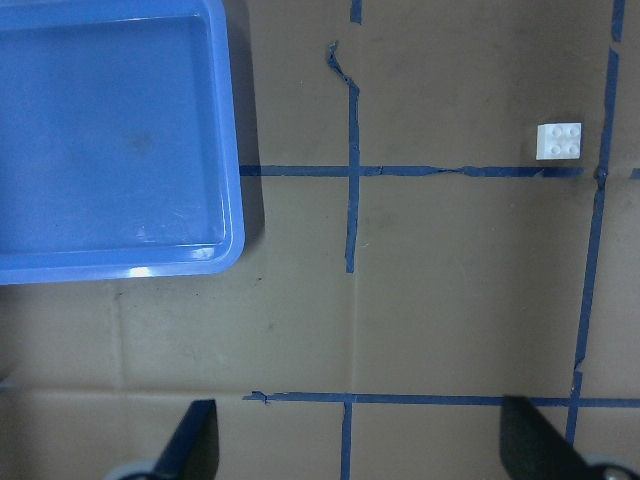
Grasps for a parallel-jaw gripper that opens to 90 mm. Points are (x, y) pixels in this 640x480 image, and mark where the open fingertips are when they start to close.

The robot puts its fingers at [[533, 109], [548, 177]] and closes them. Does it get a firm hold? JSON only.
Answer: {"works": true}

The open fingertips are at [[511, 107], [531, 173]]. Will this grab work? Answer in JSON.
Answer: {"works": false, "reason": "slips"}

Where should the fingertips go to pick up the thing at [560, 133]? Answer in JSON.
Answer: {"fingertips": [[524, 142], [583, 140]]}

